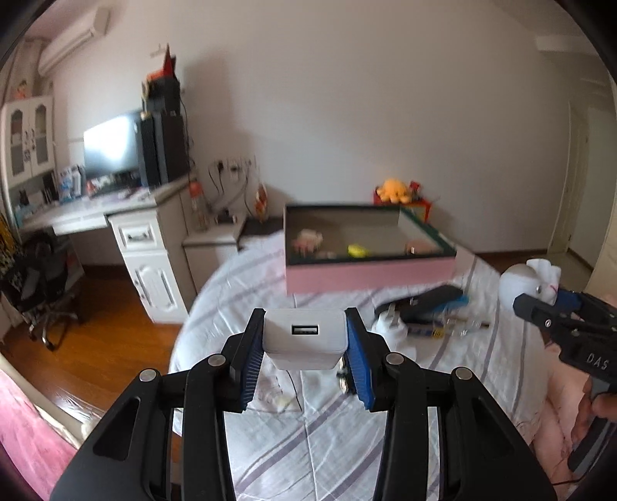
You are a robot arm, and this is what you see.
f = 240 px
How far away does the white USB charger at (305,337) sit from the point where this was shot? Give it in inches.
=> 4.0 in
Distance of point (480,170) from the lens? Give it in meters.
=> 1.375 m
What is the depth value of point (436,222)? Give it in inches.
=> 61.7 in
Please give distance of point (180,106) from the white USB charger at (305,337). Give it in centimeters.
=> 149.3 cm
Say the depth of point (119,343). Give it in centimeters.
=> 97.5 cm
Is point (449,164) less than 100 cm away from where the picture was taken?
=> no
